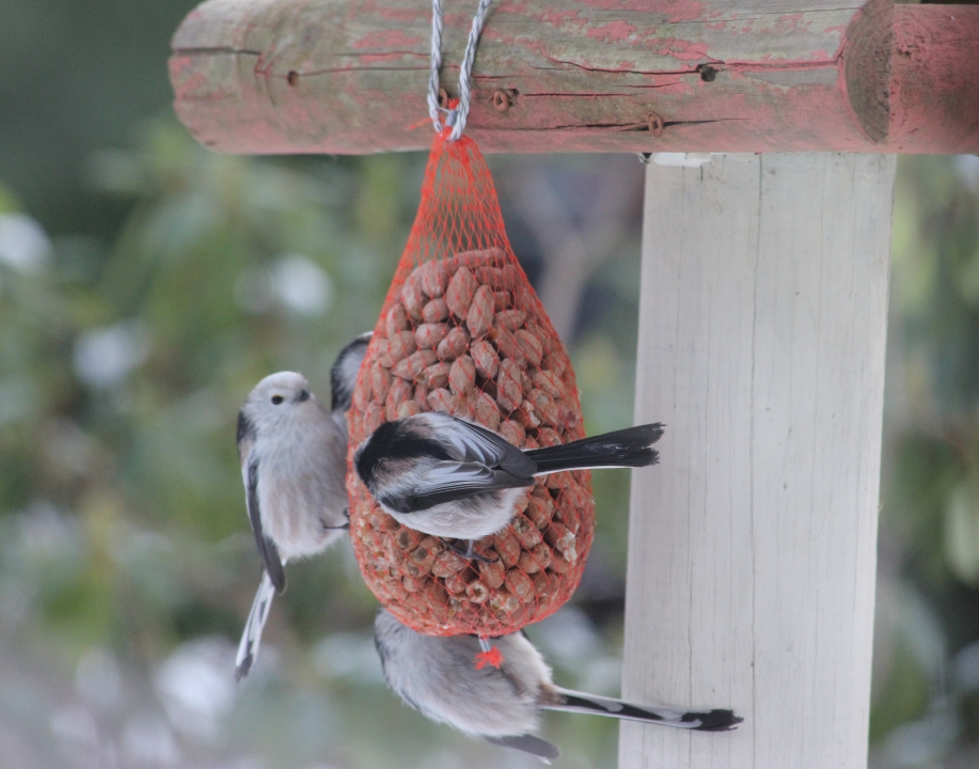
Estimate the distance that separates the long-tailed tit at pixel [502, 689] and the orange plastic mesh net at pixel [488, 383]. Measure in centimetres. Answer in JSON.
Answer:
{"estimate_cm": 12.7}
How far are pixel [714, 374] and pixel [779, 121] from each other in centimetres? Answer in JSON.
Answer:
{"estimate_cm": 10.1}
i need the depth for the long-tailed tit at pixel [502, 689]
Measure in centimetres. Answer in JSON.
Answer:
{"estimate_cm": 55.9}
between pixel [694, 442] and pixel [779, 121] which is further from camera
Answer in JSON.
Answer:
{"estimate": "pixel [694, 442]"}
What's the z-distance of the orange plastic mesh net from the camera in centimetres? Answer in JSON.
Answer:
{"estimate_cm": 50.6}
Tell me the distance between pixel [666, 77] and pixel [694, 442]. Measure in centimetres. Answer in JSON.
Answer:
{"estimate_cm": 13.0}
